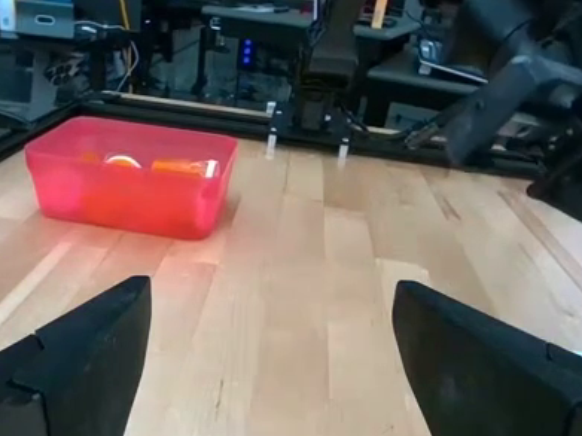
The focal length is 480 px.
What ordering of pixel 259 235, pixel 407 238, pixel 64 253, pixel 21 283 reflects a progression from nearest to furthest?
pixel 21 283 → pixel 64 253 → pixel 259 235 → pixel 407 238

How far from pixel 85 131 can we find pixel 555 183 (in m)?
0.444

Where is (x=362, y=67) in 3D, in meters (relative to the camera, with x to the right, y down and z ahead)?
(0.156, -0.338, 1.112)

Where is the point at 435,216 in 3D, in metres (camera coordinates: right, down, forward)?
(0.162, -0.002, 0.575)

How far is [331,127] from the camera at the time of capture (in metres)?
0.731

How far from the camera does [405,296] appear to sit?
0.104 meters

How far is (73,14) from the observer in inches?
70.11

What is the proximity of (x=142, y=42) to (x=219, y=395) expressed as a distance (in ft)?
7.852

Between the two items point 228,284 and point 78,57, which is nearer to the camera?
point 228,284

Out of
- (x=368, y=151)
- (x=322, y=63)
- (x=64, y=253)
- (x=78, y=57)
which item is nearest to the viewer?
(x=64, y=253)

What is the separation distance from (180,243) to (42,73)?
75.34 inches

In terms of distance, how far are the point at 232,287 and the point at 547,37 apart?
260 millimetres

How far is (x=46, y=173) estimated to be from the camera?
0.405 meters

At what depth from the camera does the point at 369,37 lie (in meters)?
1.105

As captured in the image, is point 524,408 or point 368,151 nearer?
point 524,408

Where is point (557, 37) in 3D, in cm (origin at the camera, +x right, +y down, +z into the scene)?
(13.2, -9.0, 25.8)

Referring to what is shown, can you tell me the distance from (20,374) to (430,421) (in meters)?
0.072

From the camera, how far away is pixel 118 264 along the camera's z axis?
385mm

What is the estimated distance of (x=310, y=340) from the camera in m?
0.345

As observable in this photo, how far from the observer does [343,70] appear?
66.5 cm

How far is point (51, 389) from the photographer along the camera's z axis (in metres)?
0.058

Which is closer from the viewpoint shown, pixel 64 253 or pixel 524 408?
pixel 524 408
